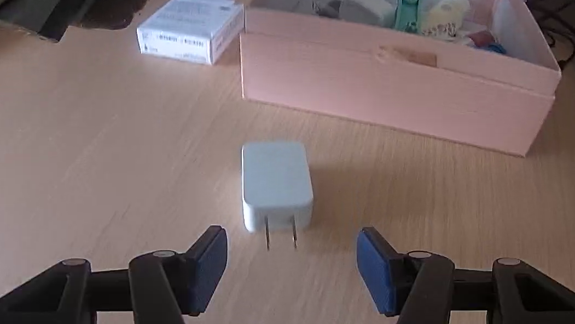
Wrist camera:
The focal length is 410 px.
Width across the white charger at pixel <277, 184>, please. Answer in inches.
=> 1.4
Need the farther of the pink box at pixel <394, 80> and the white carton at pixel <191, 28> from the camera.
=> white carton
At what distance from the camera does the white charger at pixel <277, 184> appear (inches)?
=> 7.9
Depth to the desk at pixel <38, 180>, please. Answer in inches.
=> 8.9
